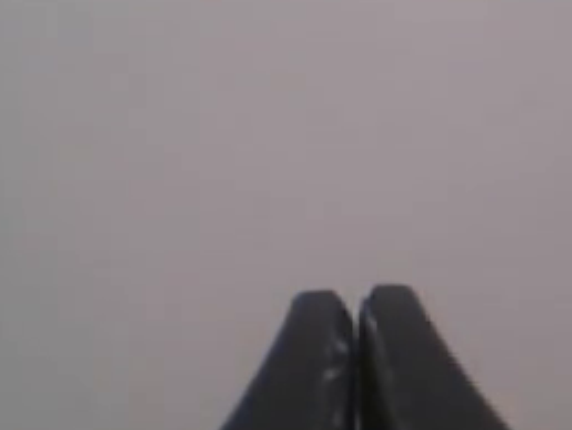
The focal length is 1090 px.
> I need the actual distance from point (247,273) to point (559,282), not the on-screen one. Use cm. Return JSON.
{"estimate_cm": 18.6}
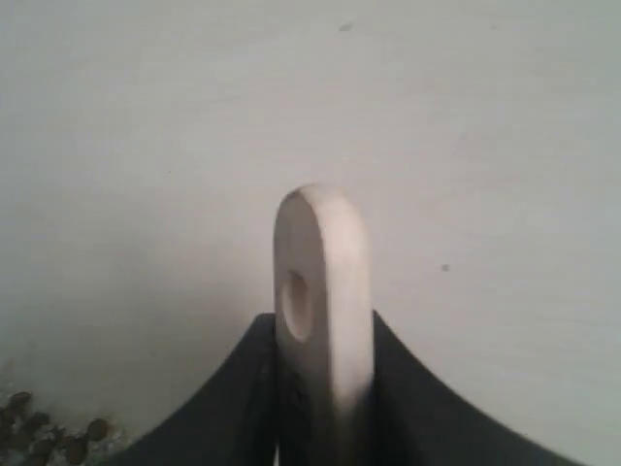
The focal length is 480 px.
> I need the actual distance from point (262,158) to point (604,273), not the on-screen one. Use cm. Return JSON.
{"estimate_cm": 12.6}
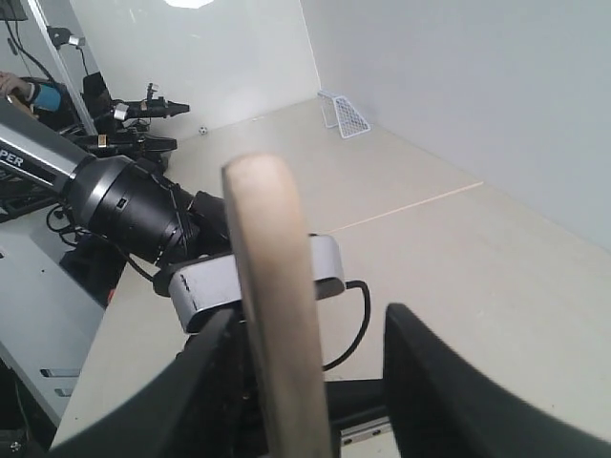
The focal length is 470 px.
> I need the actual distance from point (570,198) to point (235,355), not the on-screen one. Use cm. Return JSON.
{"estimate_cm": 64.5}
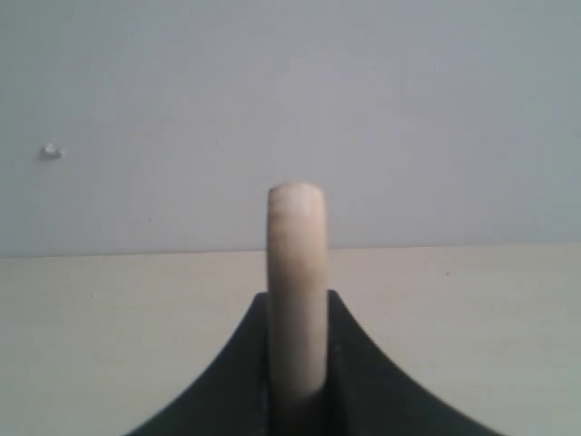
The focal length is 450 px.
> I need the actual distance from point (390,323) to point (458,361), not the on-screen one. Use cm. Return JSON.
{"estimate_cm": 5.9}
